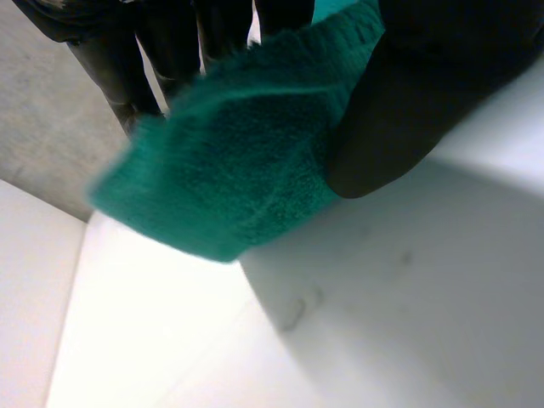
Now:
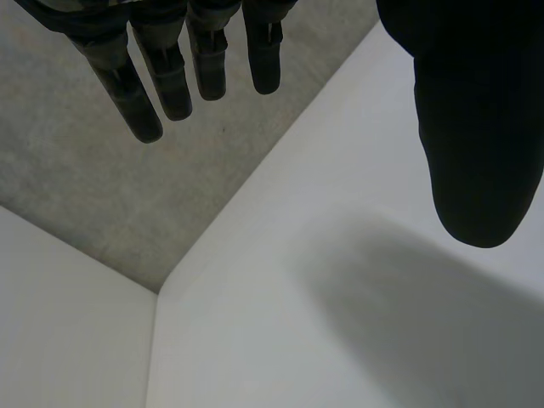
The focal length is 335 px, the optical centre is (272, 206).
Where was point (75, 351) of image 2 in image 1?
out of view
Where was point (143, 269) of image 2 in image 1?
[68, 196]
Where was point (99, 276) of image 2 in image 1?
[13, 200]
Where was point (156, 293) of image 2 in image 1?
[85, 222]
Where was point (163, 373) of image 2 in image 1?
[84, 291]
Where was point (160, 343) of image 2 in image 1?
[84, 266]
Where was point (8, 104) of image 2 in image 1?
out of view
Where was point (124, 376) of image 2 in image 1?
[38, 296]
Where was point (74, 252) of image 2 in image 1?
out of view
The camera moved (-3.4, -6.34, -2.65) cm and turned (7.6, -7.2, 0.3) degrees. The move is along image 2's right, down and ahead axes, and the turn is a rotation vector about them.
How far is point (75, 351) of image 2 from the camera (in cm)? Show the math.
Match in image 1: out of view, so can't triangulate
Depth by eye ≈ 43.1 cm
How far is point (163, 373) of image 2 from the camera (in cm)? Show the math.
Match in image 1: (84, 291)
Lens distortion: small
With the camera's turn undone = (84, 291) rotated by (-7.6, 7.2, -0.3) degrees = (130, 334)
Parallax in y = 334 - 373 = -39 px
Pixels from centre = 334 - 206 = 128 px
Depth = (focal length × move down - pixels from centre × move ahead) / parallax = (335 × (-6.34) - 128 × (-2.65)) / (-39) = (-2123.9 - (-339.2)) / (-39) = -1784.7 / (-39) = 45.8 cm
